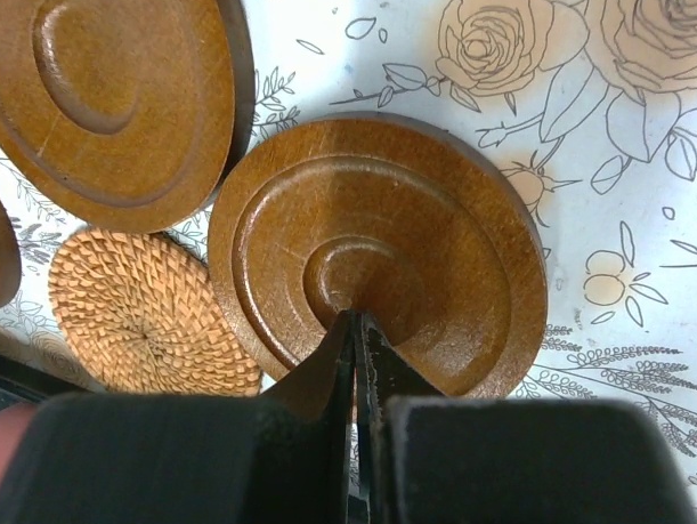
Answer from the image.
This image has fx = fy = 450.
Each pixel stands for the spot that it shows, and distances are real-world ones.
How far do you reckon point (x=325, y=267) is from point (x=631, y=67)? 95 millimeters or so.
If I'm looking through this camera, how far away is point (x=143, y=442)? About 32 millimeters.
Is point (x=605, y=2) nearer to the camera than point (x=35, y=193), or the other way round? Point (x=605, y=2), I think.
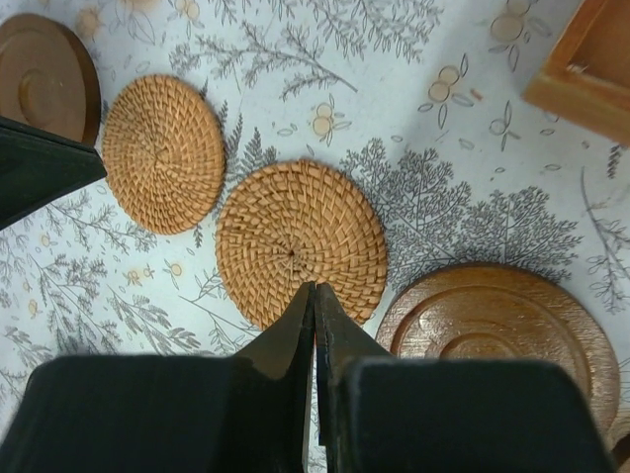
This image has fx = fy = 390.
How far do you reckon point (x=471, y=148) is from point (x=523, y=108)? 27 millimeters or so.
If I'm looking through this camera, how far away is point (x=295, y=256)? About 219 millimeters.
